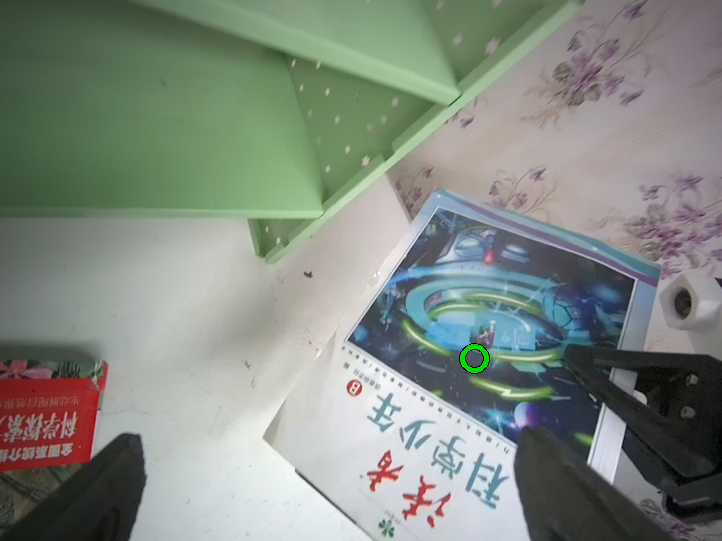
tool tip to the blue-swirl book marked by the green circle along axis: 140 mm
